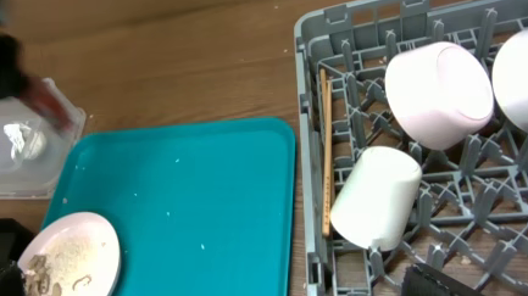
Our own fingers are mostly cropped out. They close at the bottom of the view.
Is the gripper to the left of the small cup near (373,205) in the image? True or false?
true
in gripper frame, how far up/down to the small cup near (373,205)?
5.6 inches down
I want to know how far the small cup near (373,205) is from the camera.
14.8 inches
